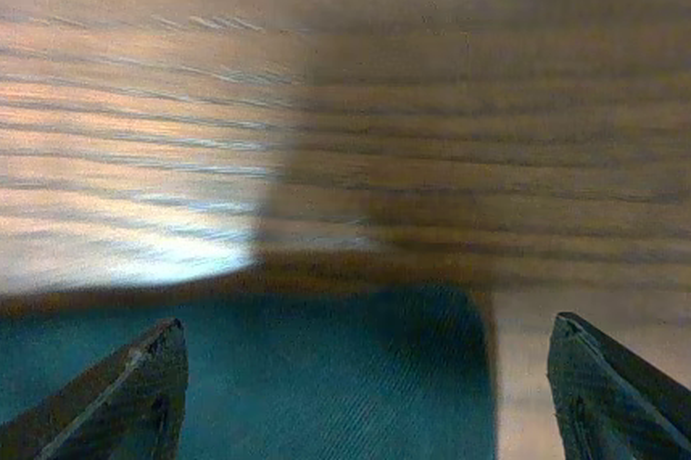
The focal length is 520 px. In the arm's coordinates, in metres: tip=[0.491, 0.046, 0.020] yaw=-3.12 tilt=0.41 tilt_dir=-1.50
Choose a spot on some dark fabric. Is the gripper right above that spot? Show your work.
Dark fabric: pixel (334, 378)
Going straight down, the gripper lands at: (366, 318)
Offset right in the picture ≈ -0.007 m
Offset up in the picture ≈ -0.014 m
Picture right, in the arm's axes = (cos(yaw), sin(yaw)) = (cos(-3.12), sin(-3.12)) = (-1.000, -0.022)
Picture up, in the arm's axes = (-sin(yaw), cos(yaw)) = (0.022, -1.000)
Move = offset right · picture right + offset up · picture up = -0.007 · (-1.000, -0.022) + (-0.014) · (0.022, -1.000) = (0.007, 0.014) m
New position = tip + move = (0.491, 0.046) + (0.007, 0.014) = (0.498, 0.060) m
Distance to move = √(0.007² + 0.014²) = 0.016 m
Lined up (within 0.02 m)? 0.016 < 0.02, so yes
